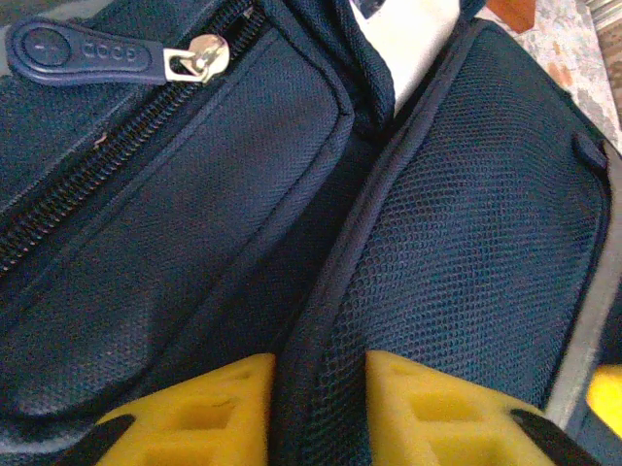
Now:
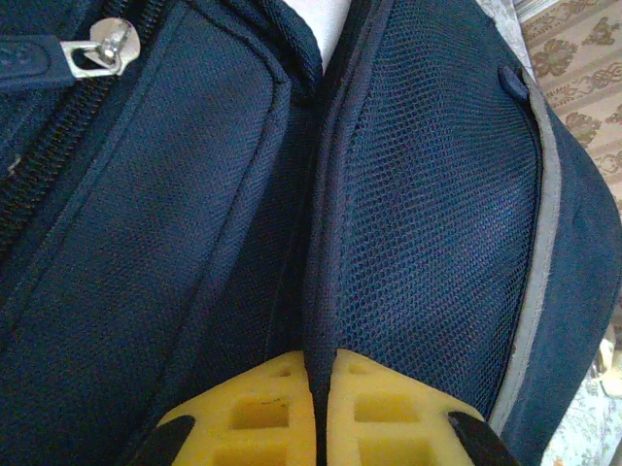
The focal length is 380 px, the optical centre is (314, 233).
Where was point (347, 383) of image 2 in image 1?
on the gripper
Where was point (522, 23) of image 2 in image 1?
[599, 31]
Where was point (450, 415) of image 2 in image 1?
on the gripper
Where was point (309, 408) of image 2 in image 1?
on the gripper
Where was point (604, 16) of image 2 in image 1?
out of view
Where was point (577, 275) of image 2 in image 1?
out of view
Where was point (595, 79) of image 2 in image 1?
out of view
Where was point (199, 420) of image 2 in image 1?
on the gripper
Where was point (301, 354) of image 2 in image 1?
on the gripper
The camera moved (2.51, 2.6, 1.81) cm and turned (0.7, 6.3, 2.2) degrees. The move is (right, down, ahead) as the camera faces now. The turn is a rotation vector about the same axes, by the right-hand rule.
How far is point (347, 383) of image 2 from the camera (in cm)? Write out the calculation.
In image 1: it moves with the camera, so can't triangulate
Depth by eye ≈ 7.4 cm
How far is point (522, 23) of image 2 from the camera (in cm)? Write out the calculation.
In image 1: (599, 31)
Lens distortion: small
Corrected for the turn = (599, 31) rotated by (-0.7, -6.3, -2.2) degrees = (530, 42)
Parallax in y = 42 - 23 = 19 px
Pixels from centre = 42 - 233 = -191 px
Depth = (focal length · move down - pixels from centre · move ahead) / parallax = (380 · 2.6 - (-191) · 1.81) / 19 = (988 - (-345.71)) / 19 = 1333.71 / 19 = 70.2 cm
